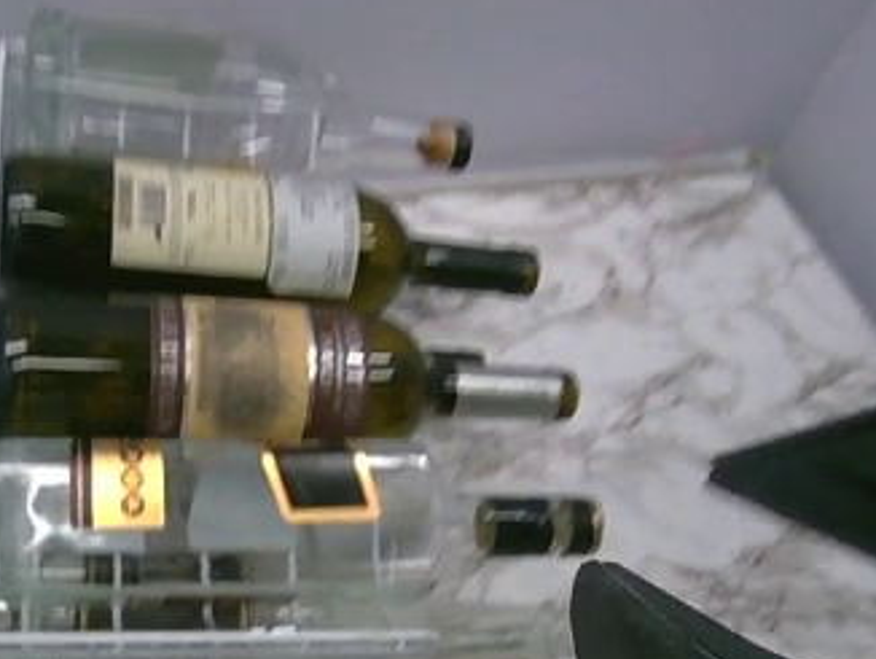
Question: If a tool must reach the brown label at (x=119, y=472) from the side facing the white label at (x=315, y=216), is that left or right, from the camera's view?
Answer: right

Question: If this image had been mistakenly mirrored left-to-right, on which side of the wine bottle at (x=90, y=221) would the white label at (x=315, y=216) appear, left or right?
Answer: left

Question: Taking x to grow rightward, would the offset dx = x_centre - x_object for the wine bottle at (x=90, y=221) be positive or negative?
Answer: positive

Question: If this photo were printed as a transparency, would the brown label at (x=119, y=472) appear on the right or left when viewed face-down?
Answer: right

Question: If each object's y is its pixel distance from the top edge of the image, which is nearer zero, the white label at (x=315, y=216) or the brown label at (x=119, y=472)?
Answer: the white label

